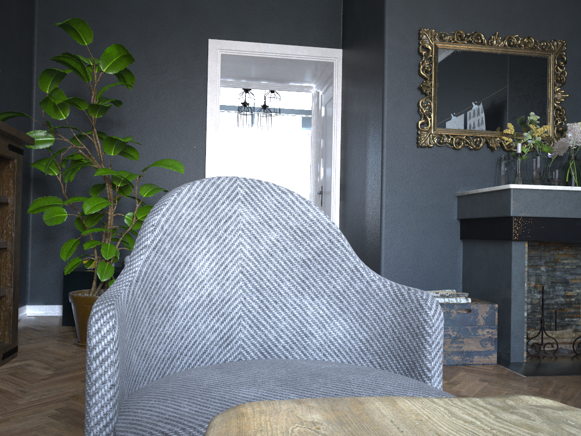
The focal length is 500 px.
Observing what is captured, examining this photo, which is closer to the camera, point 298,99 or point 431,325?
point 431,325

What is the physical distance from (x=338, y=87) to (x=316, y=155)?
41.0 inches

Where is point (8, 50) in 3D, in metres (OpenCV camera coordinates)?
(-1.96, -1.22, 3.50)

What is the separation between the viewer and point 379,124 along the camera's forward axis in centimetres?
330

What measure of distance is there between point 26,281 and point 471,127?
349 cm

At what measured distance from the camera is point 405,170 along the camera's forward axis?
128 inches

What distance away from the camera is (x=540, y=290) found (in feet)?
10.9

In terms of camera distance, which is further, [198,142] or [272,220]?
[198,142]

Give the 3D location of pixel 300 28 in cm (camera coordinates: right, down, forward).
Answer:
(9, -169, 432)

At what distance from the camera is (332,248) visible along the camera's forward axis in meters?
1.12

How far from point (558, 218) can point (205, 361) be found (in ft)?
7.87

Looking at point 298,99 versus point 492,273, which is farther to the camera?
point 298,99

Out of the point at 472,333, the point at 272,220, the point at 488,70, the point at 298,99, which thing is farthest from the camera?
the point at 298,99

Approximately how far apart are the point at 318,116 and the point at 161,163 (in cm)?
268

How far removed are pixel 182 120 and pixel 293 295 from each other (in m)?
3.32

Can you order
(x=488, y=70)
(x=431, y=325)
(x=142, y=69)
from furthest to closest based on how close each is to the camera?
1. (x=142, y=69)
2. (x=488, y=70)
3. (x=431, y=325)

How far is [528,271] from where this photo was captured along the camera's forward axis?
10.9ft

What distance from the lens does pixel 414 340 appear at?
987mm

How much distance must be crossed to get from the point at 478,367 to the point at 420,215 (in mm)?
1032

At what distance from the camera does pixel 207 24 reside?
165 inches

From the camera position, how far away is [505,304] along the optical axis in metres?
2.80

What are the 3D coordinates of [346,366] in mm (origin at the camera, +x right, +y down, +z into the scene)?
(114, 284, 1020)

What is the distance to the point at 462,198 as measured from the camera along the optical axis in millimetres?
3228
